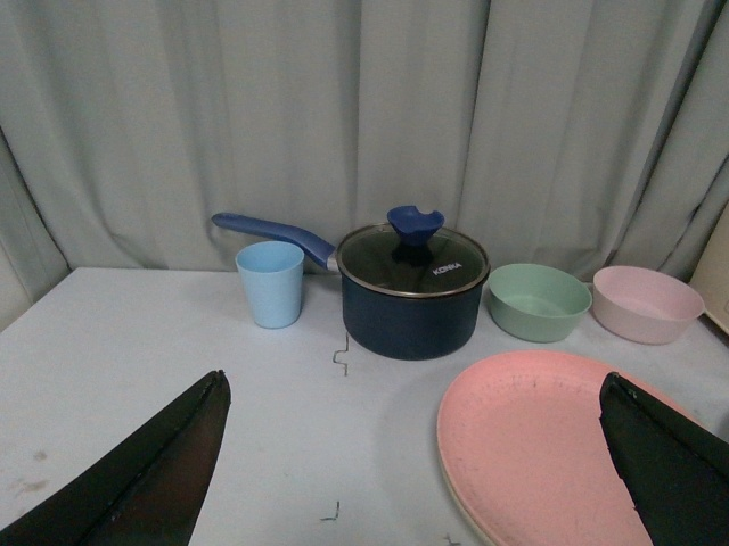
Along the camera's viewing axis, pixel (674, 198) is 0.554 m out.
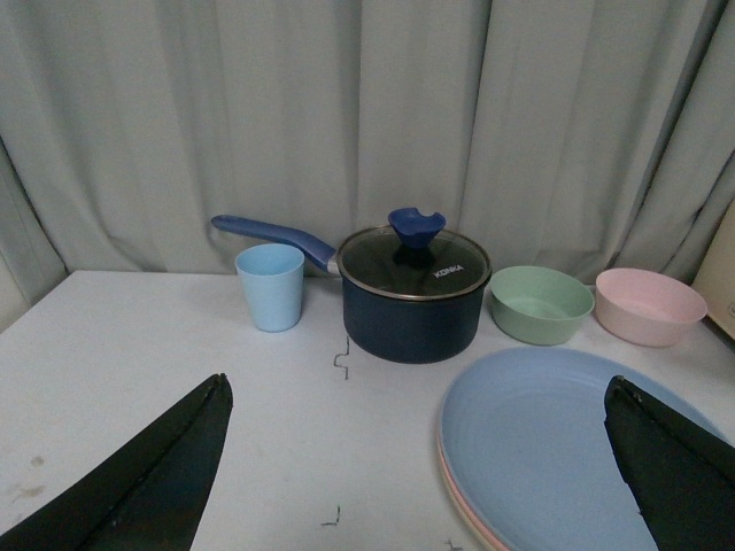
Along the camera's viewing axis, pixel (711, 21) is 0.460 m out.
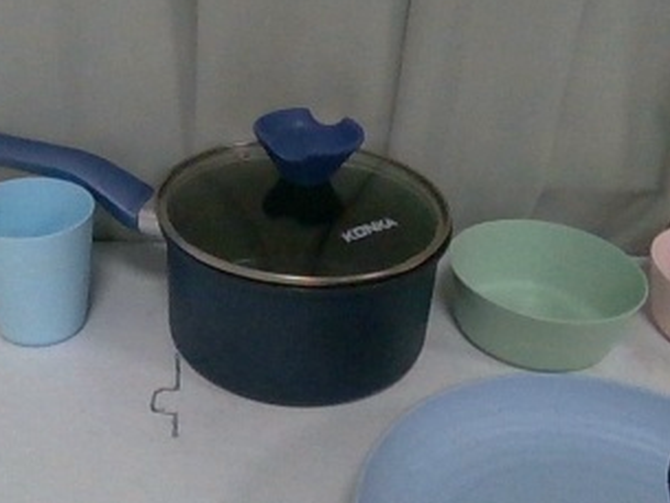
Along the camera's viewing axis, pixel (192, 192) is 0.516 m out.
